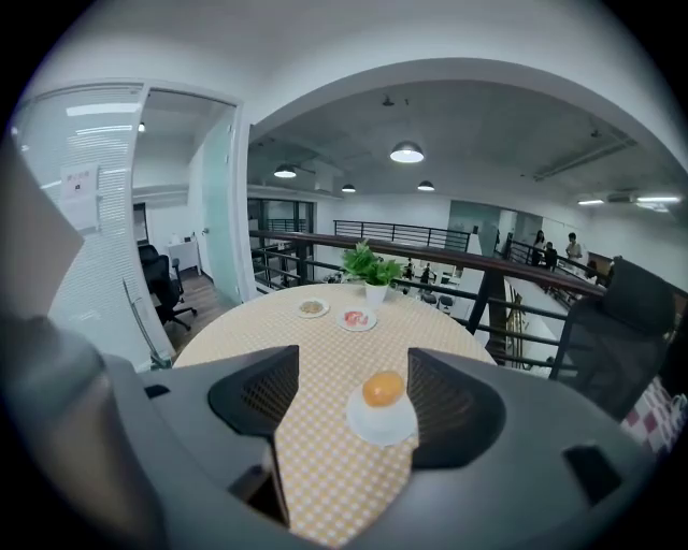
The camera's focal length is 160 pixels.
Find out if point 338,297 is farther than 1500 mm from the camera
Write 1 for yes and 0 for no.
0
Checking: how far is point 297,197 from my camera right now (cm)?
It's about 552 cm away.
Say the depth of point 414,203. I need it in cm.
Approximately 586 cm.
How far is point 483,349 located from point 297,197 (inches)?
Best guess: 250 in.
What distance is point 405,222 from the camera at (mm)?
Point 405,222 sits about 6277 mm away.
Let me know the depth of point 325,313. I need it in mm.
That's 625 mm.
